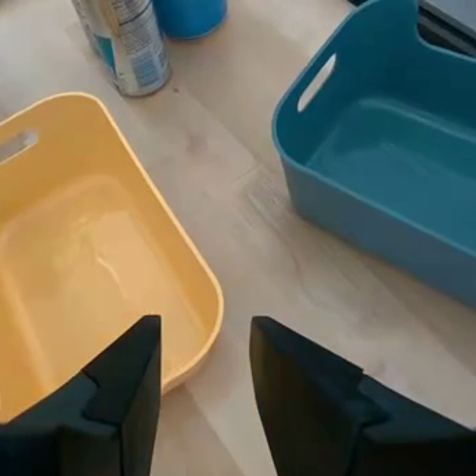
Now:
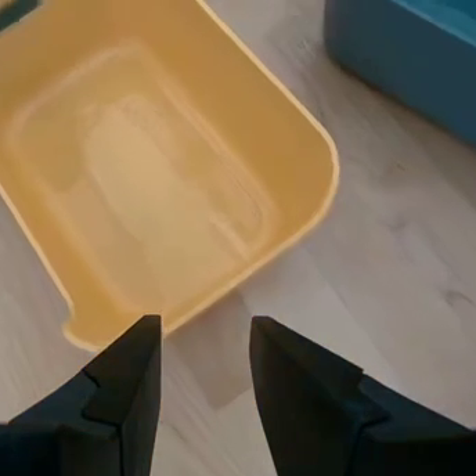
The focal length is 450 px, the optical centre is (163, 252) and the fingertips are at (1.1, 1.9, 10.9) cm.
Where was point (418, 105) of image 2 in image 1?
[383, 257]
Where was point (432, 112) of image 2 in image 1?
[397, 264]
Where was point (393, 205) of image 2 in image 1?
[372, 352]
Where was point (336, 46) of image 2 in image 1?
[298, 202]
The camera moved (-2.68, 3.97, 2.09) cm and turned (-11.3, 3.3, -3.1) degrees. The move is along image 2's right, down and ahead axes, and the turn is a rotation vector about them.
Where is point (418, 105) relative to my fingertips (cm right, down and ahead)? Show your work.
In image 1: (383, 257)
Lens distortion: small
Without the rotation = (383, 257) rotated by (11.3, -3.3, 3.1) degrees = (356, 180)
Parallax in y = 180 - 105 = 75 px
Pixels from centre = 180 - 252 = -72 px
Depth = (focal length × move down - pixels from centre × move ahead) / parallax = (450 × 3.97 - (-72) × 2.09) / 75 = (1786.5 - (-150.48)) / 75 = 1936.98 / 75 = 25.8 cm
Right of the camera ≈ 14.8 cm
Down from the camera ≈ -8.5 cm
Offset = (right, down, depth) - fingertips = (14.8, -8.5, 25.8) - (1.1, 1.9, 10.9) = (13.7, -10.4, 14.9) cm
Between the fingers? no
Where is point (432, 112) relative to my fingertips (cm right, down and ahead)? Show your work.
In image 1: (397, 264)
Lens distortion: small
Without the rotation = (397, 264) rotated by (11.3, -3.3, 3.1) degrees = (369, 187)
Parallax in y = 187 - 112 = 75 px
Pixels from centre = 187 - 252 = -65 px
Depth = (focal length × move down - pixels from centre × move ahead) / parallax = (450 × 3.97 - (-65) × 2.09) / 75 = (1786.5 - (-135.85)) / 75 = 1922.35 / 75 = 25.6 cm
Right of the camera ≈ 15.4 cm
Down from the camera ≈ -8.1 cm
Offset = (right, down, depth) - fingertips = (15.4, -8.1, 25.6) - (1.1, 1.9, 10.9) = (14.3, -10.0, 14.7) cm
Between the fingers? no
